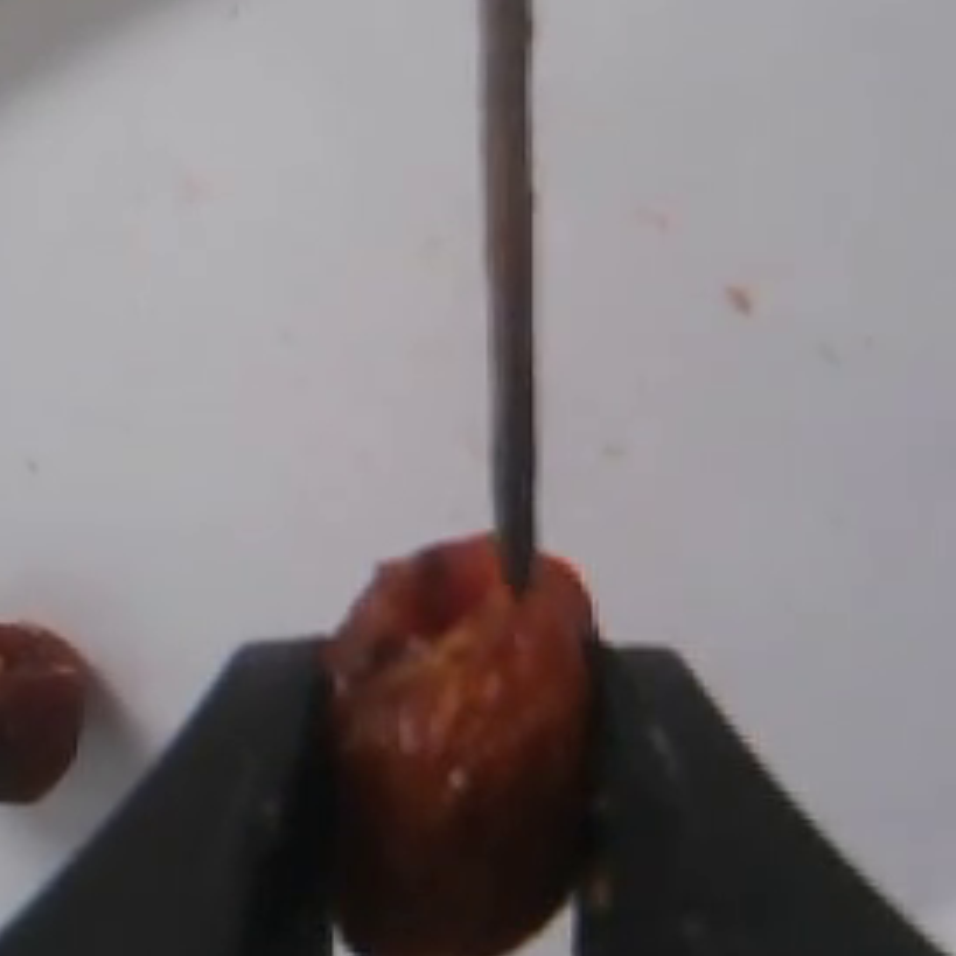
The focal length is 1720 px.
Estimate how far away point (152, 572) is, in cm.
23.8
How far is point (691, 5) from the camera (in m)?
0.22
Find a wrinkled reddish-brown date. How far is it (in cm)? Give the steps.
Pixel: (463, 677)
Edge pixels: (334, 756), (586, 756)
Size in the image = 586 − 334 = 252 px
True size ≈ 1.6 cm
Distance = focal length × true size ÷ size in the image = 1720 × 1.6 ÷ 252 = 10.9 cm
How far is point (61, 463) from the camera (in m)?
0.24
